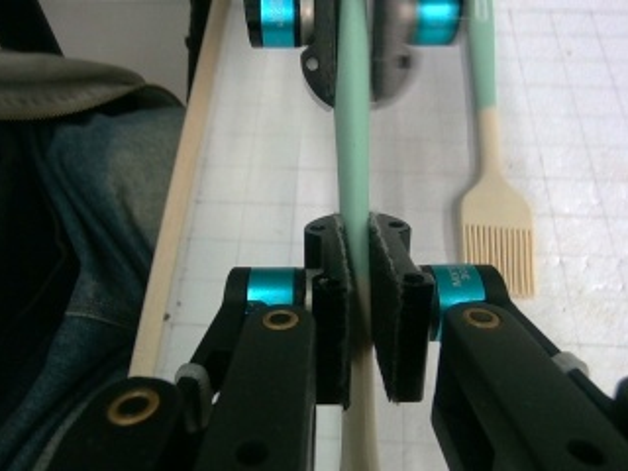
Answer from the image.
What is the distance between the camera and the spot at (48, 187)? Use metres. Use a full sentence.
The spot at (48, 187) appears at a camera distance of 0.298 metres.

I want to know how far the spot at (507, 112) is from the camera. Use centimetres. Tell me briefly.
The depth of the spot at (507, 112) is 22.2 centimetres.

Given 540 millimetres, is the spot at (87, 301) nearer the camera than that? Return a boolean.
True

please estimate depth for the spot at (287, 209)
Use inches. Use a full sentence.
Measured from the camera, the spot at (287, 209) is 7.9 inches away.

